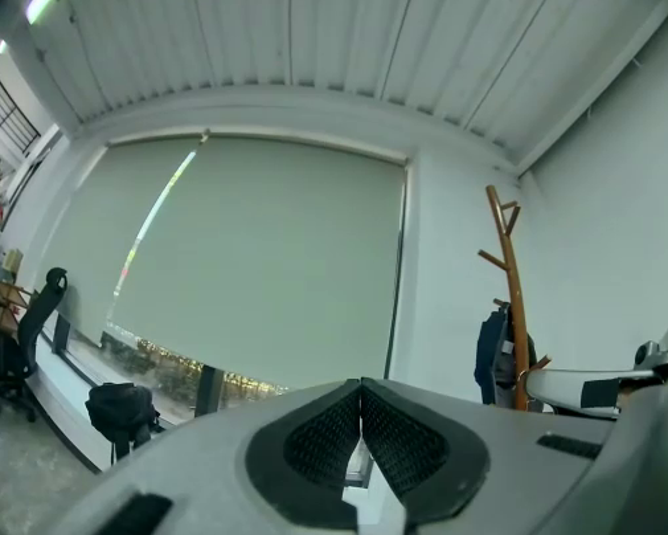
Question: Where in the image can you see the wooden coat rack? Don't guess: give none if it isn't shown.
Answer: (516,301)

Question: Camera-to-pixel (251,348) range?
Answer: 35.1 inches

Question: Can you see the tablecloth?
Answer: No

